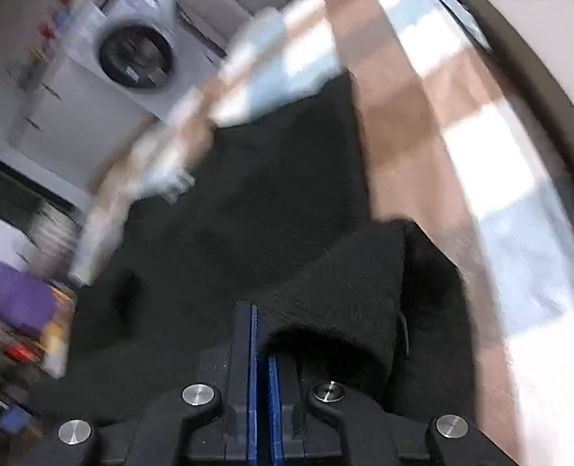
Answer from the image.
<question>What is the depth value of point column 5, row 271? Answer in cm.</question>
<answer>154.6</answer>
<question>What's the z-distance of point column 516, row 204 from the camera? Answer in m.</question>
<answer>0.176</answer>
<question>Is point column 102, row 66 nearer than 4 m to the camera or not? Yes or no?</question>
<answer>Yes</answer>
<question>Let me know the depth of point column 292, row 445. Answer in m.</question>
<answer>0.072</answer>
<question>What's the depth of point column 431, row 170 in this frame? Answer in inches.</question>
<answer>8.9</answer>
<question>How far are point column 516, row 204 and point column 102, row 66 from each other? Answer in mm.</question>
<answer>2419</answer>
